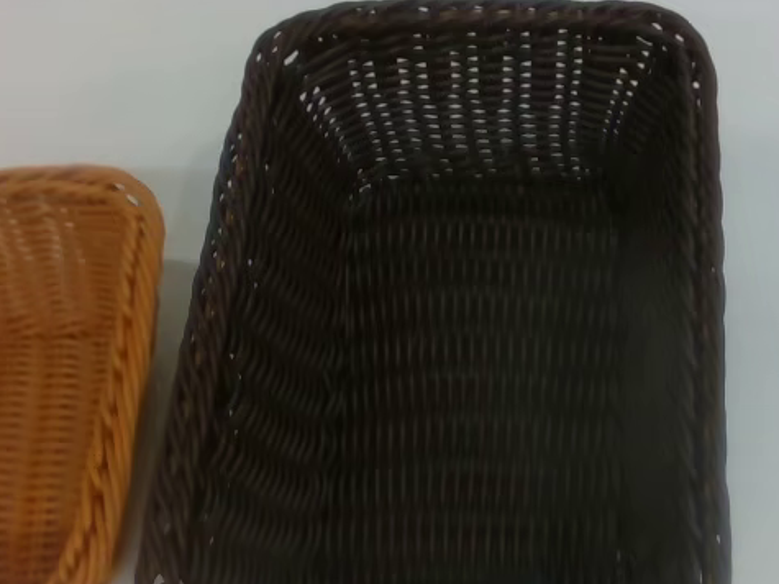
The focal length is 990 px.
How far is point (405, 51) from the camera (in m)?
0.45
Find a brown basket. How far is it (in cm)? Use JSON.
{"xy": [450, 381], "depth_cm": 45.2}
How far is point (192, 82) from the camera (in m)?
0.57
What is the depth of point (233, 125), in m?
0.43
